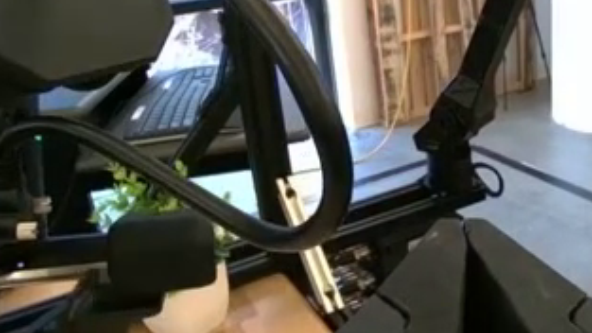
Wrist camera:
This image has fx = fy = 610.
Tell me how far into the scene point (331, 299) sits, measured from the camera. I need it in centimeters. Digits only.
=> 65
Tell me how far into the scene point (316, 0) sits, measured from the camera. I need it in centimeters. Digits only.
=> 360
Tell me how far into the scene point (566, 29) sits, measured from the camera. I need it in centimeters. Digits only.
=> 316
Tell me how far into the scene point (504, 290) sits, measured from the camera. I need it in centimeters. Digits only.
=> 7
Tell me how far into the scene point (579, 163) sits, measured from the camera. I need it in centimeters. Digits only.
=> 289
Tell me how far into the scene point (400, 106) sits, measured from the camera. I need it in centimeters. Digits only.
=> 380
